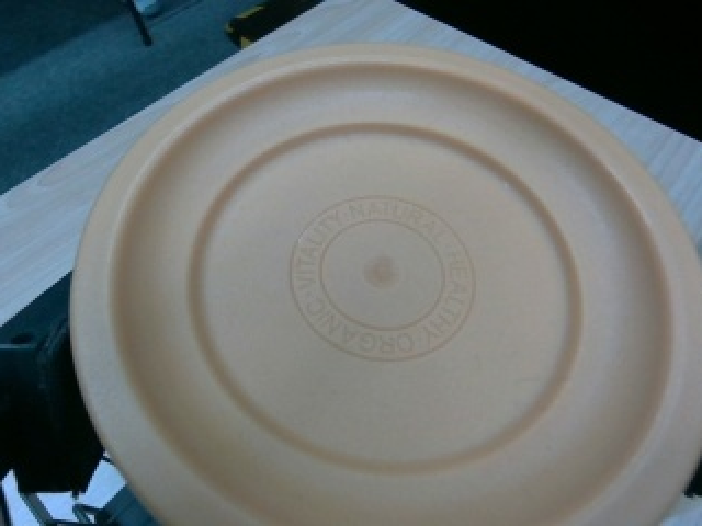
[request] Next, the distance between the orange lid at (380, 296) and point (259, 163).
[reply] Close to 30 millimeters.
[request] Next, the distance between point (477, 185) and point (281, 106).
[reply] Close to 35 millimeters.
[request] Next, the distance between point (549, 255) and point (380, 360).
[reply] Close to 31 millimeters.
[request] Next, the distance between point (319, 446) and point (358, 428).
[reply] Close to 6 millimeters.
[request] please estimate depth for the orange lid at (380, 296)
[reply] Roughly 71 millimeters from the viewpoint.
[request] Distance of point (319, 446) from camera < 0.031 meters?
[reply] Nope.
